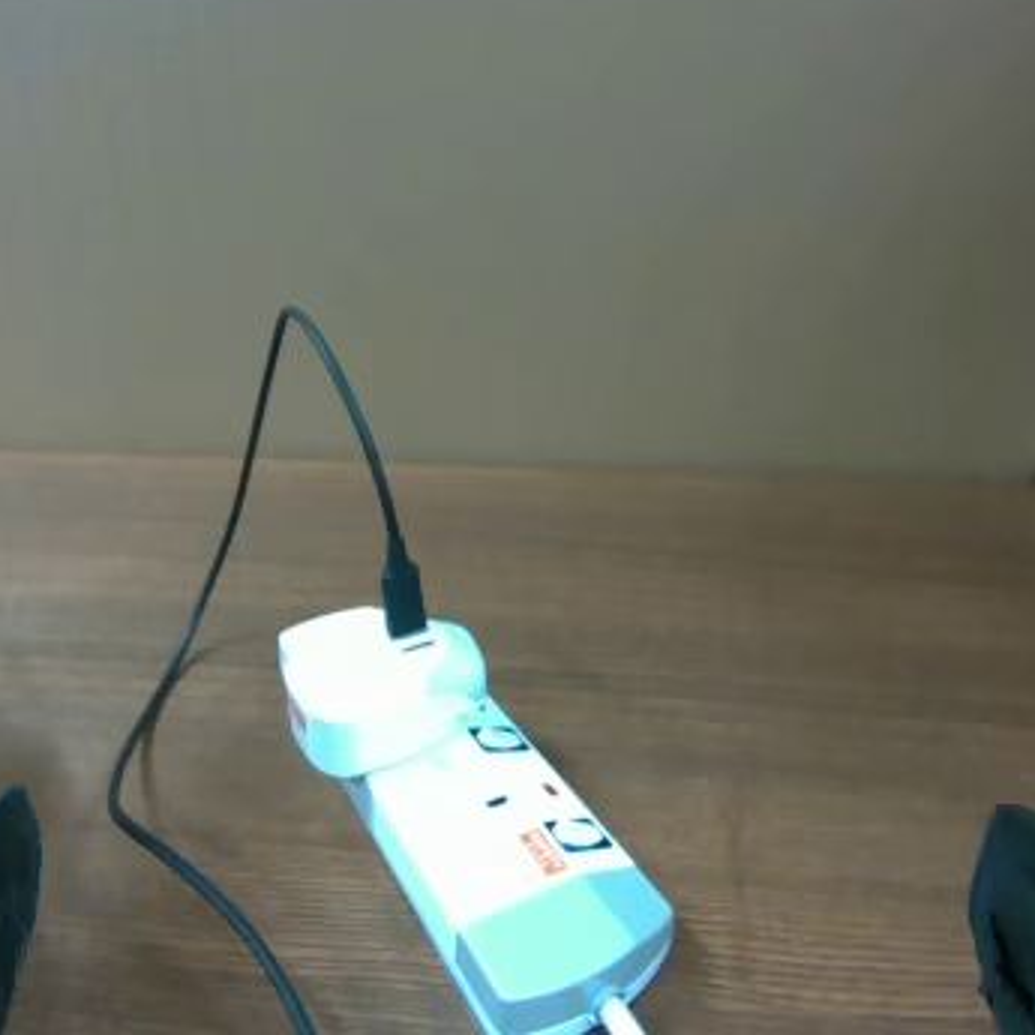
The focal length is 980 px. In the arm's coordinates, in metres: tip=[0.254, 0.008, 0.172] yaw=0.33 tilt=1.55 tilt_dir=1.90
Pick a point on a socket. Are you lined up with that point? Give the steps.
Socket: at (502, 853)
Going straight down, the gripper lands: below the image
Error right in the image ~ 0.000 m
Error up in the image ~ 0.157 m
Image right, in the arm's axes = (cos(yaw), sin(yaw)) = (cos(0.33), sin(0.33)) = (0.946, 0.324)
Image up, in the arm's axes = (-sin(yaw), cos(yaw)) = (-0.324, 0.946)
Move = error right * image right + error up * image up = 0.000 * (0.946, 0.324) + 0.157 * (-0.324, 0.946) = (-0.051, 0.149) m
New position = tip + move = (0.254, 0.008) + (-0.051, 0.149) = (0.203, 0.157) m
Distance to move = sqrt((-0.051)**2 + 0.149**2) = 0.157 m
Lined up (within 0.02 m)? 0.157 >= 0.02, so no
